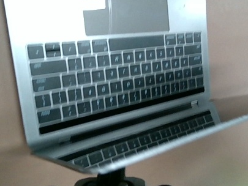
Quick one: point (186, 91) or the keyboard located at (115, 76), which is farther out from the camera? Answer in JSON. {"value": "point (186, 91)"}
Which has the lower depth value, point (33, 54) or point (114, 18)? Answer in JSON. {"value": "point (33, 54)"}
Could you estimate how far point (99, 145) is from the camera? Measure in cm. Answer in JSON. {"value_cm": 29}
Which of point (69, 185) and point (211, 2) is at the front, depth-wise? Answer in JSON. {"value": "point (69, 185)"}
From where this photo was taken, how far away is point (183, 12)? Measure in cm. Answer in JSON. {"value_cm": 36}
